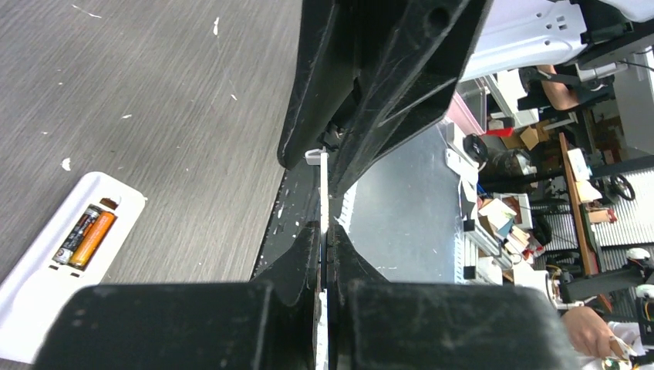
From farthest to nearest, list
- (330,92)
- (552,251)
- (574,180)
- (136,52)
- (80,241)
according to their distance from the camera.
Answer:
(552,251)
(574,180)
(136,52)
(80,241)
(330,92)

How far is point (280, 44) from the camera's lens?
472 millimetres

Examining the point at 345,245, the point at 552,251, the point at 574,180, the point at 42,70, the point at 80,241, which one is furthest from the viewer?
the point at 552,251

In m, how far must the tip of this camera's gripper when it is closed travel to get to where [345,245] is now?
0.04

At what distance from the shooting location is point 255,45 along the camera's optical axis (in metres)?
0.44

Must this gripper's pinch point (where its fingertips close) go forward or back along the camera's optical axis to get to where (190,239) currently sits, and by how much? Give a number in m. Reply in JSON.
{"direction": "forward", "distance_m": 0.168}

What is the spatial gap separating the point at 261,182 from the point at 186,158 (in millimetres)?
91

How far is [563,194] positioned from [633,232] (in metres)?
0.55

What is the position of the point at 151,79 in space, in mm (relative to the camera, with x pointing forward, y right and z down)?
(324, -172, -105)

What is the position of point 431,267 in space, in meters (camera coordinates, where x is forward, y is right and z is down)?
(0.635, 0.200, 0.156)

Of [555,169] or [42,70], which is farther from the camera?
[555,169]

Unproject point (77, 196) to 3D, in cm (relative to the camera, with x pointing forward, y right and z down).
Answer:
(24.6, -18.6, 0.8)

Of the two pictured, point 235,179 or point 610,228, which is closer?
point 235,179

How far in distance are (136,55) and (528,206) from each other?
3.36 metres

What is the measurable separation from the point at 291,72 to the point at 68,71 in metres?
0.27

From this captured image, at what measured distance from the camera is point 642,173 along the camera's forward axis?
2664mm

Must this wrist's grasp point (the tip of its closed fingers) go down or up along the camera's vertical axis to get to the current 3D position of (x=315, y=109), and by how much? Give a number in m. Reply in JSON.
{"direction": "up", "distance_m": 0.053}

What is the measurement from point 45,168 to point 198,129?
5.31 inches

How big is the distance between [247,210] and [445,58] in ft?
0.91

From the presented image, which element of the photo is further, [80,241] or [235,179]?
[235,179]

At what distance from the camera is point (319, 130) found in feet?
0.54

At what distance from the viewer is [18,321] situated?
0.21 metres

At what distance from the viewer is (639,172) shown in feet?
8.74

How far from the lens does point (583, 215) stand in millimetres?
2605

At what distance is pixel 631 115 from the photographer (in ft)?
2.65

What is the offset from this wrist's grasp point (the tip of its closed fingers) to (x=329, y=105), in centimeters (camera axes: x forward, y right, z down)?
(1.4, 0.5, -5.7)

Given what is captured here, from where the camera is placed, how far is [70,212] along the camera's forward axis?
0.24 meters
